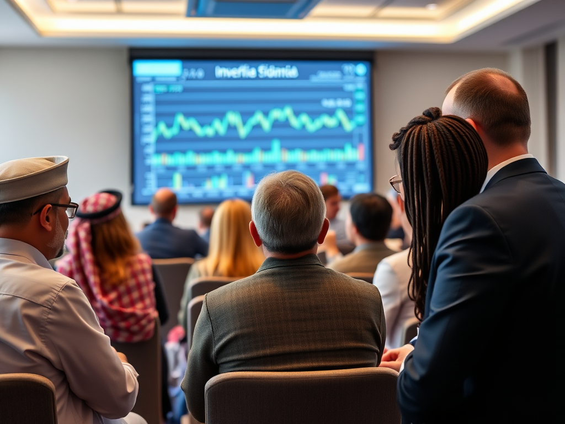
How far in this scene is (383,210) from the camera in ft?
9.16

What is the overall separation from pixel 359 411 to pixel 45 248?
96 cm

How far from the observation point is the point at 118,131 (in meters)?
6.56

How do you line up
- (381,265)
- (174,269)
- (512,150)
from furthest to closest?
(174,269), (381,265), (512,150)

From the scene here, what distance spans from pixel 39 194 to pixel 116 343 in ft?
3.25

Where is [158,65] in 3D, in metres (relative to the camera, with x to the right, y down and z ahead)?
(-1.43, -1.69, 6.33)

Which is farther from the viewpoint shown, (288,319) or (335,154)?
(335,154)

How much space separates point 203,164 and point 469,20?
11.4 ft

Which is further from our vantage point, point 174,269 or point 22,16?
point 22,16

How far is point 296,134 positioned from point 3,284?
18.1 feet

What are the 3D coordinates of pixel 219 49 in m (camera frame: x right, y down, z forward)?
(-0.73, -1.90, 6.41)

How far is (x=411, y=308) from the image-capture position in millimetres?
2289

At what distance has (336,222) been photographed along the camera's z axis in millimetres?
5340

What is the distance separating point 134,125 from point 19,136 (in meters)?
1.34

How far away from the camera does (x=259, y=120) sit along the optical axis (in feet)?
21.6

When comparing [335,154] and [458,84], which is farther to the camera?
[335,154]

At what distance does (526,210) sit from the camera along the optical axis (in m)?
0.98

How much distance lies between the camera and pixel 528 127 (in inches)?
46.3

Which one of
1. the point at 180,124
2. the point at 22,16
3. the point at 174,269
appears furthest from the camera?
the point at 180,124

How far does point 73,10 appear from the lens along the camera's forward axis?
19.2 ft

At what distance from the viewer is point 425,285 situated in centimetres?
117

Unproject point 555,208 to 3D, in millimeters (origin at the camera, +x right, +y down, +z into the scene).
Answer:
(504, -6, 1009)

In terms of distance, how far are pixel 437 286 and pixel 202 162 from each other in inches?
224
